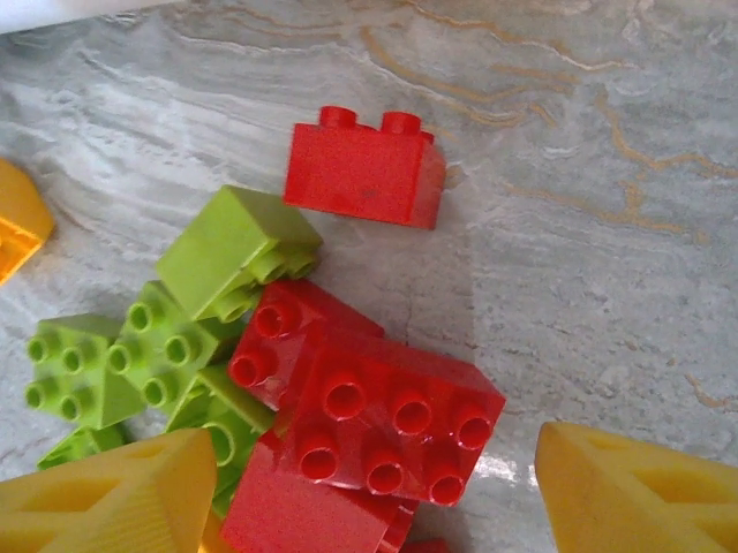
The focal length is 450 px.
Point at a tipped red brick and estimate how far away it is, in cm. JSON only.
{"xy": [367, 173], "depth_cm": 9.9}
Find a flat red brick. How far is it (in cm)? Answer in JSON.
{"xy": [386, 421], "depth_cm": 10.1}
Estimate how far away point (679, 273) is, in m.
0.108
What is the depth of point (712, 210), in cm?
10.5
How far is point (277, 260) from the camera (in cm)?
11.3
